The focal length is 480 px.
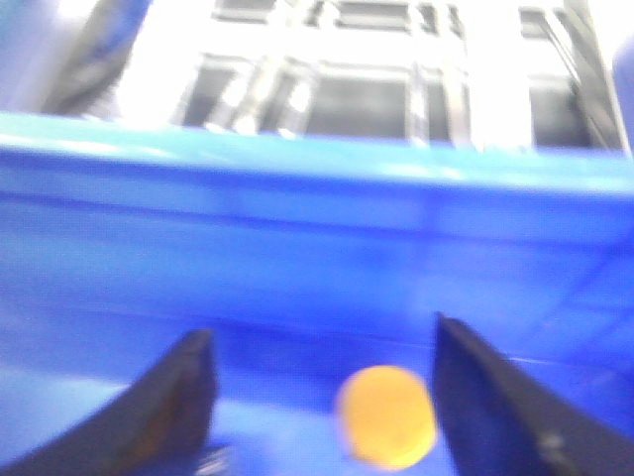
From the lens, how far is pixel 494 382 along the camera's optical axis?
0.084 meters

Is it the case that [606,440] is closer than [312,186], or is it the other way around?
[606,440]

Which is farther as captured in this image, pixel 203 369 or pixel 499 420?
pixel 203 369

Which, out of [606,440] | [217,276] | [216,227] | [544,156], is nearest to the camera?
[606,440]

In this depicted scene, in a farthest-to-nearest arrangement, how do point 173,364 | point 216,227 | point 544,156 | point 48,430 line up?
point 48,430
point 216,227
point 544,156
point 173,364

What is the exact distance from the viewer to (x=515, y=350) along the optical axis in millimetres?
250

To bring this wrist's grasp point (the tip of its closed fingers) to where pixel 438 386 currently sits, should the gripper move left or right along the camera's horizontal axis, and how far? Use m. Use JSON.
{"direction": "right", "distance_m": 0.026}

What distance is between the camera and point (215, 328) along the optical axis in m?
0.285

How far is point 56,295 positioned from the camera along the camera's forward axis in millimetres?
283

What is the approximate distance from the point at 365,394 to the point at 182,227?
10.2 centimetres

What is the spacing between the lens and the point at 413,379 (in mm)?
203

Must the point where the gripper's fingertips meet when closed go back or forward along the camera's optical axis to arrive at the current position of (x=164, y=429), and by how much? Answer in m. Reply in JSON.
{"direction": "back", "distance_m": 0.033}

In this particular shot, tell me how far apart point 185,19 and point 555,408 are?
1.391 feet

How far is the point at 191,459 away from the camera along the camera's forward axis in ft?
0.322

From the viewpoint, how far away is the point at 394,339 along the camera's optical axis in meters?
0.265

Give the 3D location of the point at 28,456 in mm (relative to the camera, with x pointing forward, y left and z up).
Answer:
(68, 41, -32)

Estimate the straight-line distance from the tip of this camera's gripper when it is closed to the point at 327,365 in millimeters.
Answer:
163

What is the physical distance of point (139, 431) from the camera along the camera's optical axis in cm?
7.4

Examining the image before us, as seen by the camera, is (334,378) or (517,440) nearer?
(517,440)

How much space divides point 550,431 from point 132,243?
0.597ft

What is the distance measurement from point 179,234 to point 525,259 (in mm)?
132

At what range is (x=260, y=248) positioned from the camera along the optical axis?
0.197 metres

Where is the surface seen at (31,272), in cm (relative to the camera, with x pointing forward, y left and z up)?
(25.8, 15.2, -2.3)

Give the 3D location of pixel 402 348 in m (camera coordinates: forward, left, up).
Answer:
(0.271, -0.046, -0.067)

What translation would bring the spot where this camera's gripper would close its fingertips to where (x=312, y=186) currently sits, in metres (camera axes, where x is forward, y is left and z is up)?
(0.039, 0.003, 0.045)

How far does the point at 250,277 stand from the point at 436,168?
0.106 metres

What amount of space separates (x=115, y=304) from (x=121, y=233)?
96 mm
